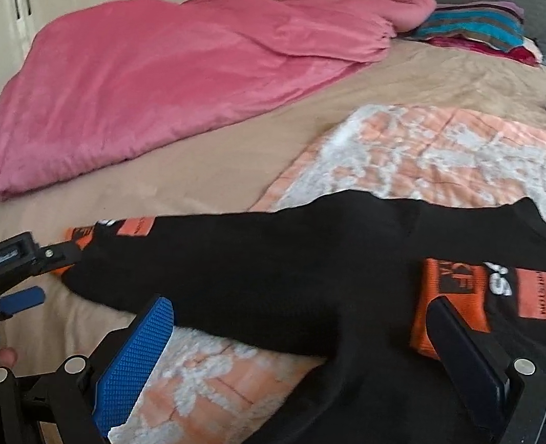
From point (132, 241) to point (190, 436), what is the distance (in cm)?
21.1

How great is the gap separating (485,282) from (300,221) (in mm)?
166

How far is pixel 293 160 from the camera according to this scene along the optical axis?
1.346 feet

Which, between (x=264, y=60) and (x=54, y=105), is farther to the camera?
(x=264, y=60)

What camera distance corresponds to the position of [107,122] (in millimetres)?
443

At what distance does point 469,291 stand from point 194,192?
320 mm

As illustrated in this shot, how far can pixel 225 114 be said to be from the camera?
54.3cm

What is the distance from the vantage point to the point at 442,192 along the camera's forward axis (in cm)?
30.9

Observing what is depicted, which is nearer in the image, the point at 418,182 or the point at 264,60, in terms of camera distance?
the point at 418,182

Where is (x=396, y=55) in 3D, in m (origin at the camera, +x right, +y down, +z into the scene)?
(0.455, -0.626, 0.997)

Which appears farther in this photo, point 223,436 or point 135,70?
point 135,70

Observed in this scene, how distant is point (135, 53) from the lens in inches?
17.22

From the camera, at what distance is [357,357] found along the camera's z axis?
0.168 meters

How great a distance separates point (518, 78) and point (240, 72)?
95.9 cm

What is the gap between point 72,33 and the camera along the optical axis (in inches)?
15.16

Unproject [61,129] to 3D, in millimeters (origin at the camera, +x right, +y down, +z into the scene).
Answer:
(-350, -145, 413)

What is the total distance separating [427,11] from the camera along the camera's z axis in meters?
1.222

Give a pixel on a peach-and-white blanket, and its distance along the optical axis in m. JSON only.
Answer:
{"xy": [431, 152], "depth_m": 0.384}
